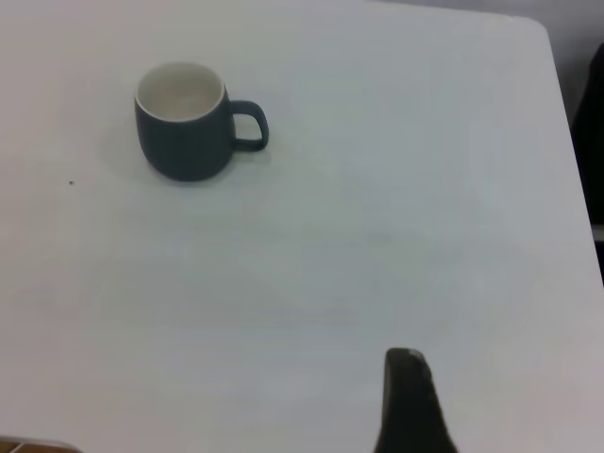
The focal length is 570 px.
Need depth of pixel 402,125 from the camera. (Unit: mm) 639 millimetres
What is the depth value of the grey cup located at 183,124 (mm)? 512 millimetres
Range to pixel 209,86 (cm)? 55.4 centimetres
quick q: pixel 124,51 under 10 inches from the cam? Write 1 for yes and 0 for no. 0
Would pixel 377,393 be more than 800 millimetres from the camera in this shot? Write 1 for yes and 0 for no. 0
